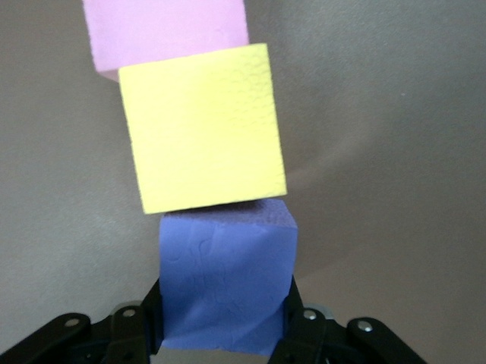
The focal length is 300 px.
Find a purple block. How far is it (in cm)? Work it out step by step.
Position in the image: (228, 254)
Edge pixels: (160, 276), (291, 276)
Size in the image = 291 − 160 = 131 px
True size ≈ 5.5 cm
Distance = focal length × true size ÷ size in the image = 300 × 5.5 ÷ 131 = 12.6 cm
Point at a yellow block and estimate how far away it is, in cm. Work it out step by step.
Position in the image: (201, 117)
Edge pixels: (192, 56), (215, 204)
Size in the image = √((215 − 192)² + (204 − 56)²) = 150 px
True size ≈ 5.8 cm
Distance = focal length × true size ÷ size in the image = 300 × 5.8 ÷ 150 = 11.6 cm
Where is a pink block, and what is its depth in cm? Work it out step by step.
Position in the image: (132, 32)
Edge pixels: (90, 40), (247, 40)
Size in the image = 247 − 90 = 157 px
True size ≈ 6.3 cm
Distance = focal length × true size ÷ size in the image = 300 × 6.3 ÷ 157 = 12.0 cm
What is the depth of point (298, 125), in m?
0.177
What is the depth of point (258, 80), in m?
0.113
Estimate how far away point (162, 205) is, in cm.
12.0
